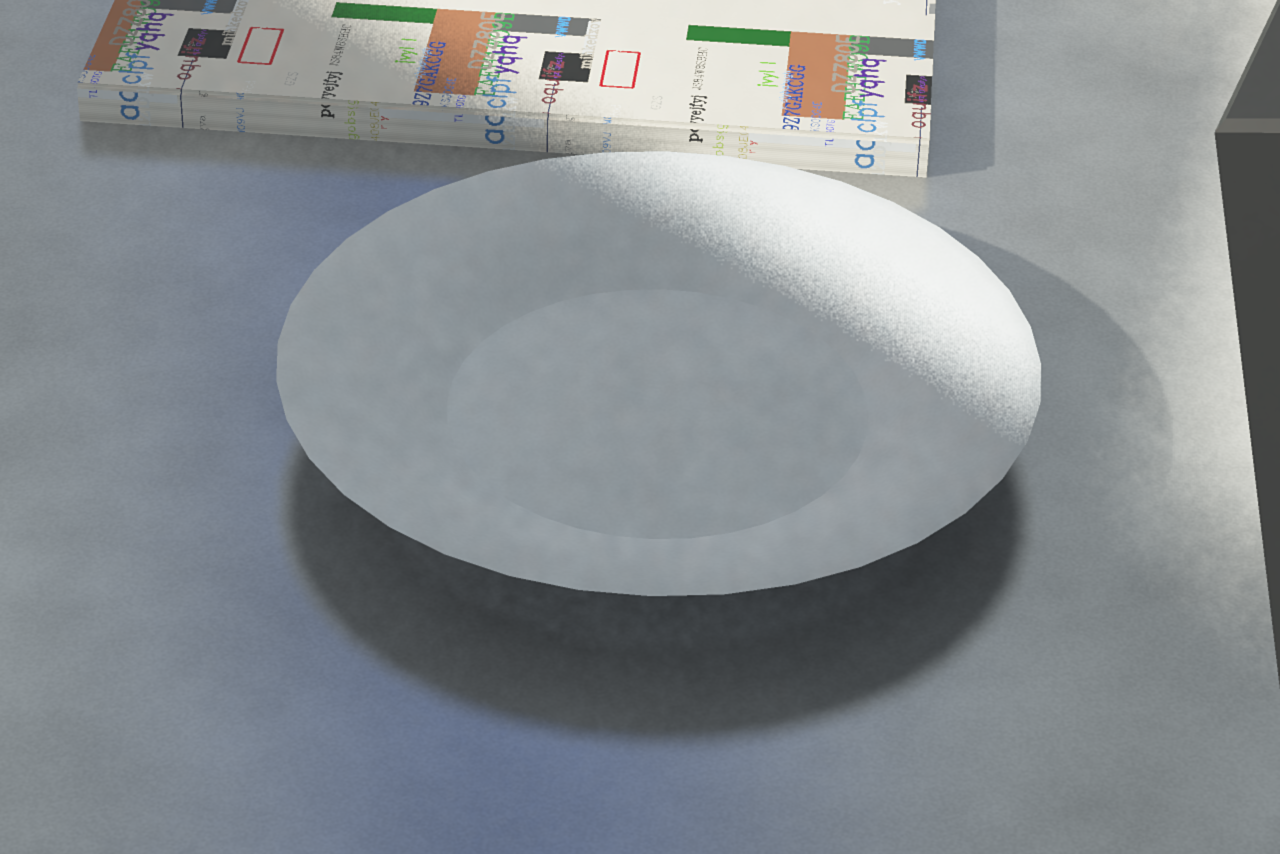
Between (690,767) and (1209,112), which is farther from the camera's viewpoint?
(1209,112)

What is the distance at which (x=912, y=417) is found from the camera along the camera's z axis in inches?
25.16

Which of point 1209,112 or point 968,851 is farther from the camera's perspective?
point 1209,112

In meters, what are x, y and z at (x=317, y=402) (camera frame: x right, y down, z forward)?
(-0.061, -0.005, 0.627)

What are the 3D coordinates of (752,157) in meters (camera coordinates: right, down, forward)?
(0.025, -0.059, 0.726)

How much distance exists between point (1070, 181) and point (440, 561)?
0.19 metres

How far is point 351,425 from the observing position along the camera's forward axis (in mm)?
625

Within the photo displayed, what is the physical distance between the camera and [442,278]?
2.198 ft

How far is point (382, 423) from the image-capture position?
2.067 feet

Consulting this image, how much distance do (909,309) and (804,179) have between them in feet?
0.14

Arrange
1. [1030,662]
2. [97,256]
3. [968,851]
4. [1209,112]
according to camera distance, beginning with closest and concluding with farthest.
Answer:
[968,851] → [1030,662] → [97,256] → [1209,112]

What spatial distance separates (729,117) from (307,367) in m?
0.14

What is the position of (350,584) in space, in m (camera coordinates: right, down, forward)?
(-0.053, 0.029, 0.609)

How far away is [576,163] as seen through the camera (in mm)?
695

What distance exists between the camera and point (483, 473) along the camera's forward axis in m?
0.63

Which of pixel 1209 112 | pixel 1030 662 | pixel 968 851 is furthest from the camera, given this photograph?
pixel 1209 112

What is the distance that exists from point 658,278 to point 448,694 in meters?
0.13

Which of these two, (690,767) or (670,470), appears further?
(670,470)

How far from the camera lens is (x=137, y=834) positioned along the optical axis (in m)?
0.56

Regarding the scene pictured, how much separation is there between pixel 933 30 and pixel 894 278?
10.7 cm

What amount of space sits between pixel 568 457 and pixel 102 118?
6.45 inches

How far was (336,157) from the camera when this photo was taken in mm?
727

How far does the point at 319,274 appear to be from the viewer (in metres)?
0.66
